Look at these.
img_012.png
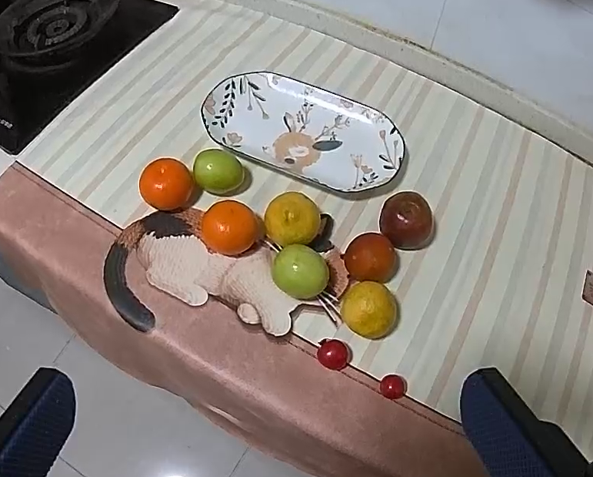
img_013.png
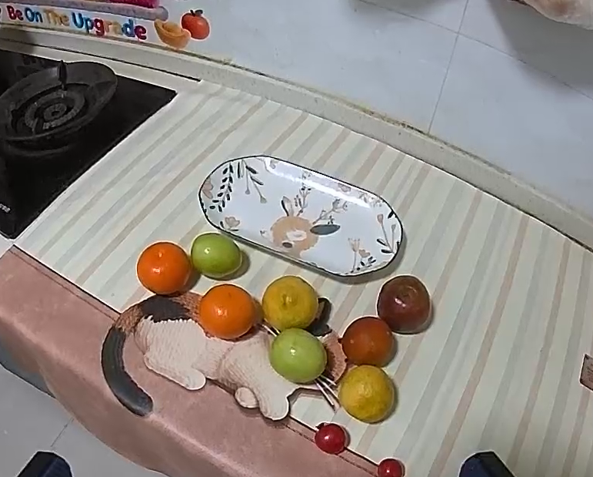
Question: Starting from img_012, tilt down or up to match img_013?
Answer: up

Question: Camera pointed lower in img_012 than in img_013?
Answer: yes

